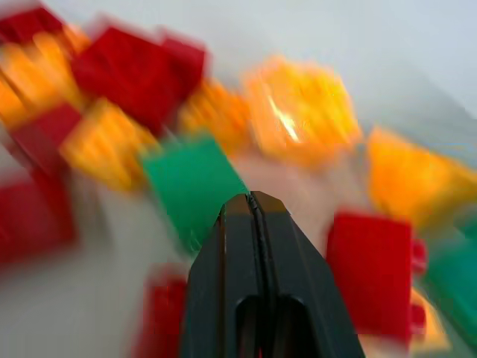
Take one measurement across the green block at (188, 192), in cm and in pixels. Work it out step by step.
Physical size ≈ 3.3 cm
Edges: (164, 208), (231, 167)
Size in pixels = √((231 - 164)² + (208 - 167)²) = 79 px
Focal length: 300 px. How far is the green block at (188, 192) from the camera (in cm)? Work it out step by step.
Depth = focal length × physical size / size in pixels = 300 × 3.3 / 79 = 12.5 cm
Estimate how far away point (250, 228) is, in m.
0.071
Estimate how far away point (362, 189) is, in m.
0.168
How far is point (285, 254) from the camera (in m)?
0.064
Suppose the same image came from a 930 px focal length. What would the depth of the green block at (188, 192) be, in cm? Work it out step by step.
Depth = focal length × physical size / size in pixels = 930 × 3.3 / 79 = 38.8 cm
